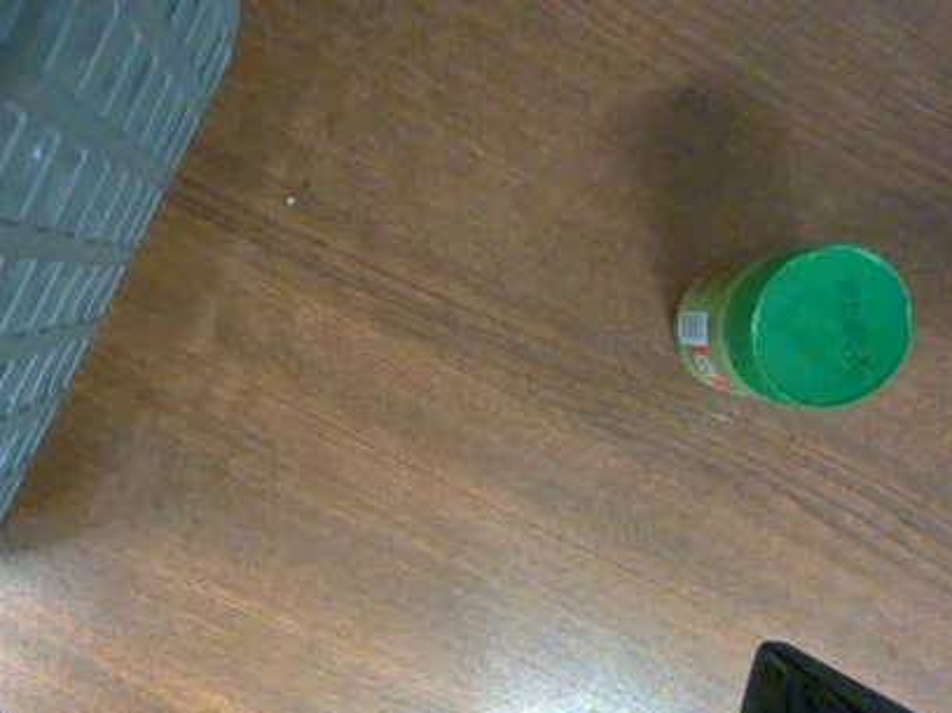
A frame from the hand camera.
> Tell me if the green-lidded jar is wider than 3 centimetres. (Y/N)
Y
